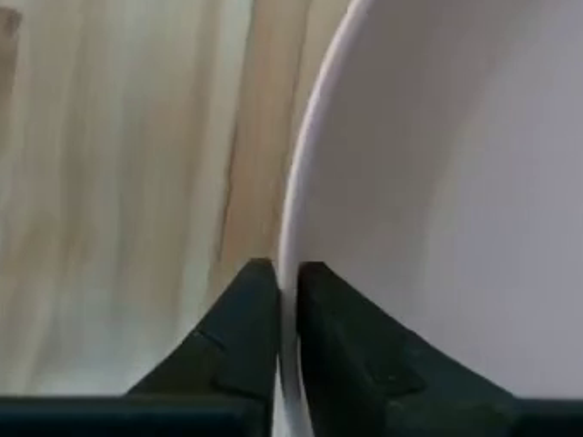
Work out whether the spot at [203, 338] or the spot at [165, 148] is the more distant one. The spot at [165, 148].
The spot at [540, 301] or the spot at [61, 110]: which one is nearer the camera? The spot at [61, 110].
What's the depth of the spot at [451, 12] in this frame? 11.7 cm.
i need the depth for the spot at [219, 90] 11.4 cm.
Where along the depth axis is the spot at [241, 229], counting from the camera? 12.1 cm.
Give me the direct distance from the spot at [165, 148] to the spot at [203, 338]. 5.3 cm.
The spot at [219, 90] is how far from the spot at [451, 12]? 5.1 cm.
